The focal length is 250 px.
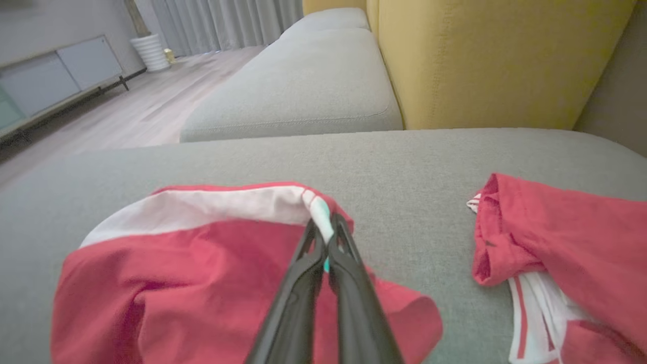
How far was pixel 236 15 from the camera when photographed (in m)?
3.136

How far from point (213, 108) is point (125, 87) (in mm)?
2562

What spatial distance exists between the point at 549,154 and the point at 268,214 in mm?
356

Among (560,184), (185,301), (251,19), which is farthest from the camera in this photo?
(251,19)

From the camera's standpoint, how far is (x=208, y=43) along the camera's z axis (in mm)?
3361

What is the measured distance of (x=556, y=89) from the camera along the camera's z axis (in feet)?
1.349

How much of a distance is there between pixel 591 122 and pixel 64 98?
9.623 feet

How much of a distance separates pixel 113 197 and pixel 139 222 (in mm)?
215

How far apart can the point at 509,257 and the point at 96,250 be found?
0.273 metres

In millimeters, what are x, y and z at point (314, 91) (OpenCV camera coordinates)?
(-23, -272, 609)

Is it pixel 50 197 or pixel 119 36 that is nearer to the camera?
pixel 50 197

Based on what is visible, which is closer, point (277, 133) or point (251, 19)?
point (277, 133)

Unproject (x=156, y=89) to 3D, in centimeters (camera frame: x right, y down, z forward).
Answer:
(-155.7, -104.5, 226.8)

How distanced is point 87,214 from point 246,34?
12.425 feet

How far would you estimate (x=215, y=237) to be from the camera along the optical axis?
0.165 metres

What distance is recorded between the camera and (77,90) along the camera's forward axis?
1.906m

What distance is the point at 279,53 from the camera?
949 millimetres

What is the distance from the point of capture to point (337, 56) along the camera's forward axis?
2.693ft

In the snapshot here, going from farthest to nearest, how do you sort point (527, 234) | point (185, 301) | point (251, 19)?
point (251, 19), point (527, 234), point (185, 301)

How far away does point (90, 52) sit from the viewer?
198.8 centimetres

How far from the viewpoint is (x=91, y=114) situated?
1.948 m

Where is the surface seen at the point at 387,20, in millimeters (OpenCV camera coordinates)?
(225, -641, 863)

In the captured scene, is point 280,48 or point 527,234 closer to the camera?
point 527,234
